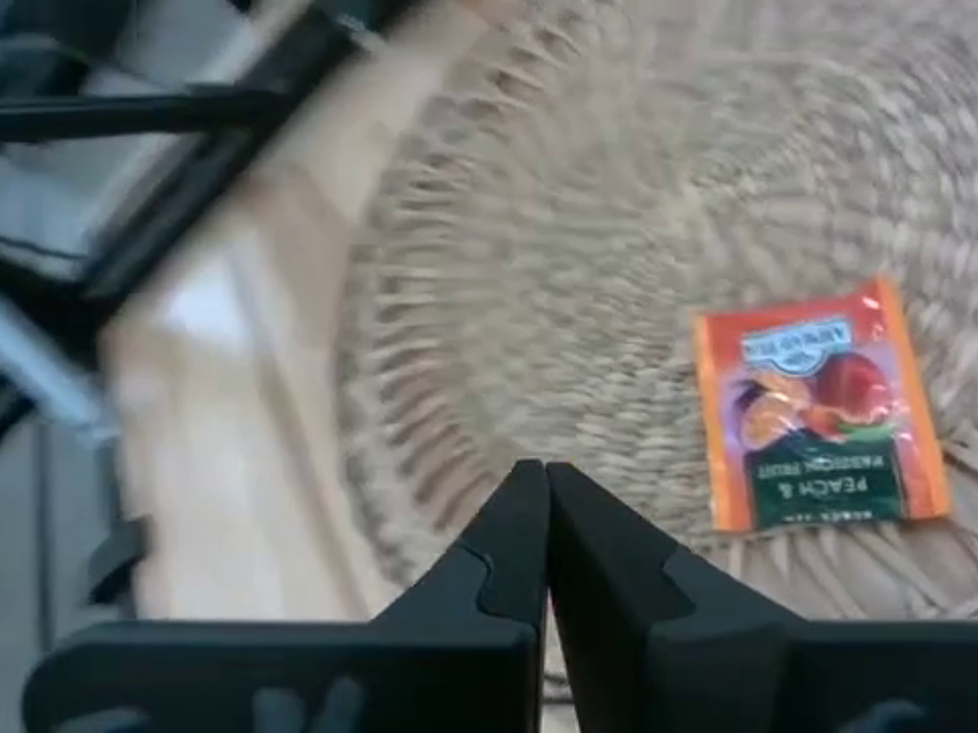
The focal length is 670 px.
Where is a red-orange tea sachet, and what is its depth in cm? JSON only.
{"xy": [820, 436], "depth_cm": 20.7}
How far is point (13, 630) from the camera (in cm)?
193.2
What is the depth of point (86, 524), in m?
0.43
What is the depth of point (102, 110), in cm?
42.1
